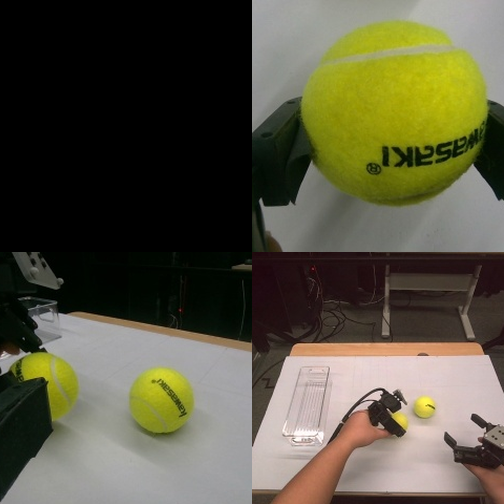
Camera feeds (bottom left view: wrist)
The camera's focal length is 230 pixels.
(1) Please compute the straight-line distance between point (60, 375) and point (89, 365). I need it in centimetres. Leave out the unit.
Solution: 17.7
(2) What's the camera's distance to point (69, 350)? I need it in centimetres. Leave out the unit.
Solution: 44.3
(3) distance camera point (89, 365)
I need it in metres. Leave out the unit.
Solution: 0.387
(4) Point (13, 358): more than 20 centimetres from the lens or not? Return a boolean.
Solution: True
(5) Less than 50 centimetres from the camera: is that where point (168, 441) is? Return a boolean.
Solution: True
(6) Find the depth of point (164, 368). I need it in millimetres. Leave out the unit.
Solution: 226
